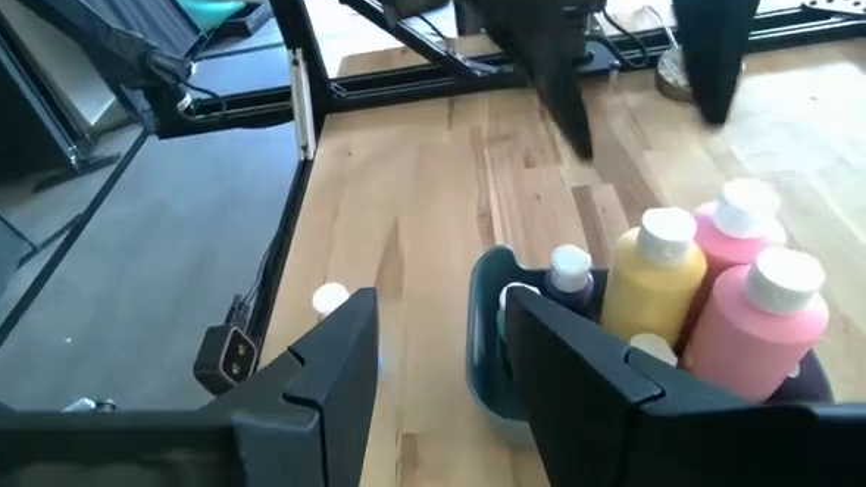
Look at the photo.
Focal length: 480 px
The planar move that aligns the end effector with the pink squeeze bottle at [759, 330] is 0.17 meters right and 0.08 meters down.
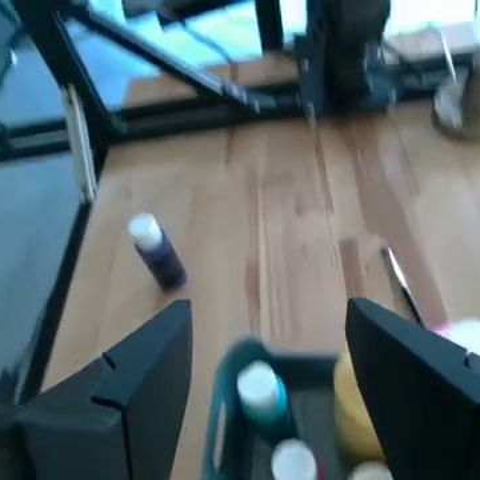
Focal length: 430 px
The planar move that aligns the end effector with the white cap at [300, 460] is 0.03 meters right and 0.16 meters down.
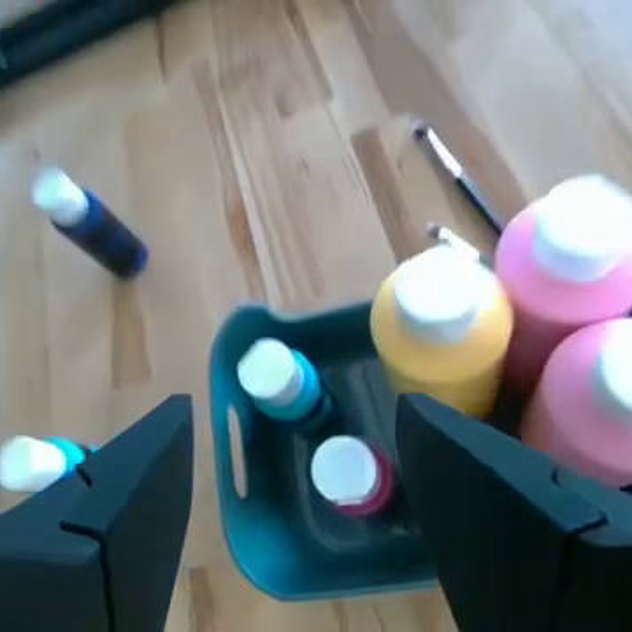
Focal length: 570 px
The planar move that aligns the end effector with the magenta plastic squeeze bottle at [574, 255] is 0.09 meters right and 0.01 meters up.
